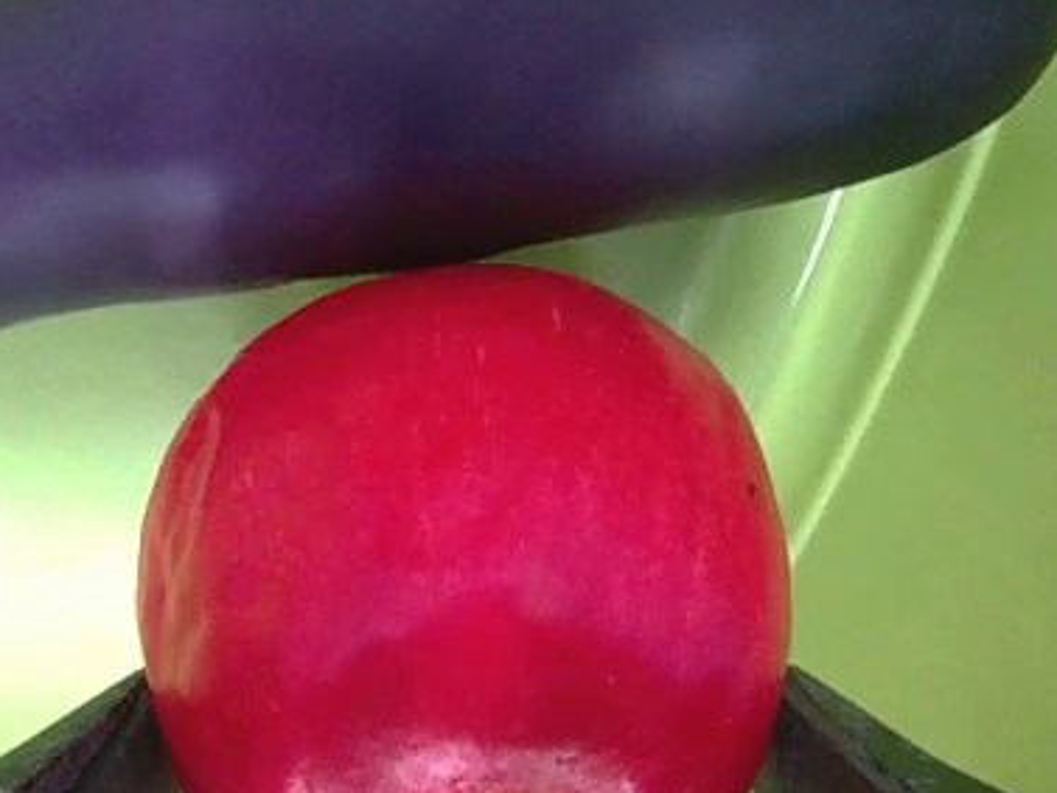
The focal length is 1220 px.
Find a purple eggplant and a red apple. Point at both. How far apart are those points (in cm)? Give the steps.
Purple eggplant: pixel (259, 71), depth: about 12.1 cm
Red apple: pixel (466, 567), depth: about 10.9 cm
Offset in the image plane: about 5.4 cm
Depth offset = 12.1 - 10.9 = 1.2 cm
Straight-line distance = sqrt(offset in the image plane^2 + depth offset^2) = sqrt(5.4^2 + 1.2^2) = 5.5 cm
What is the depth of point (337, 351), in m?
0.121
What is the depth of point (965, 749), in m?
0.153
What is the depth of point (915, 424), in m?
0.171
